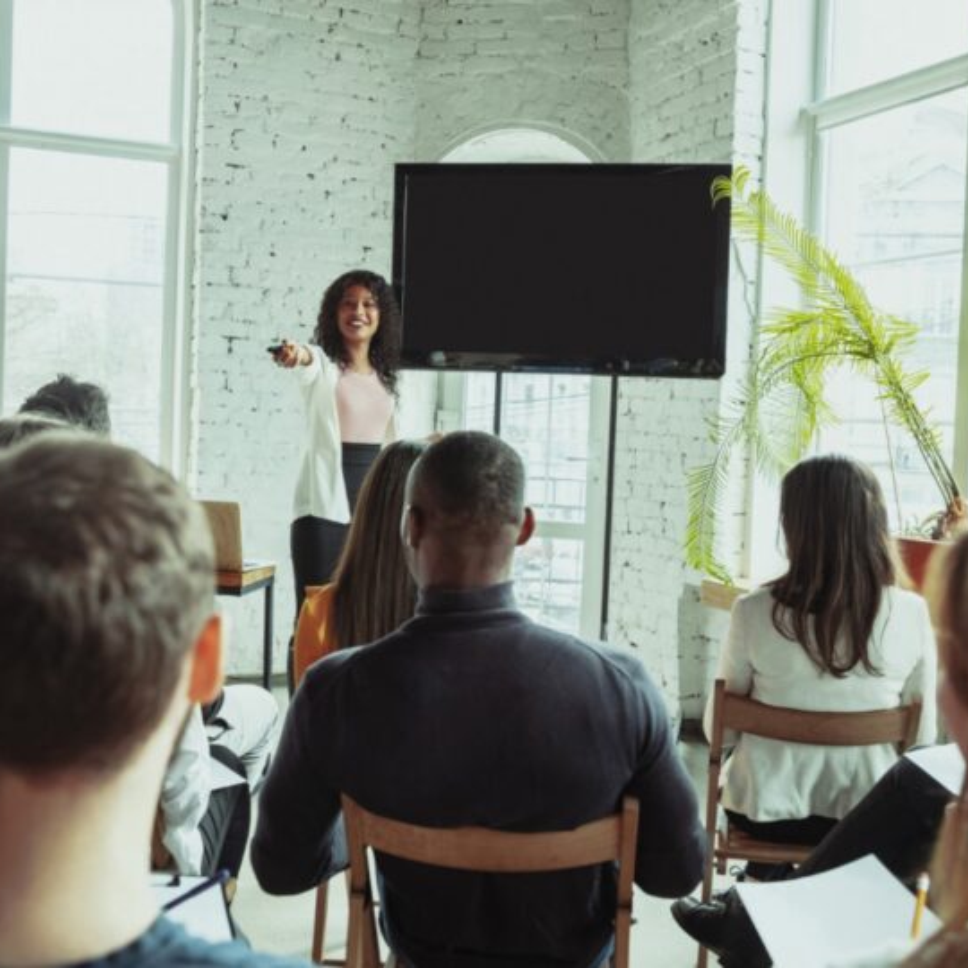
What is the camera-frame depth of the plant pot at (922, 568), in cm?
366.4
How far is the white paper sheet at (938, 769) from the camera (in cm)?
215.2
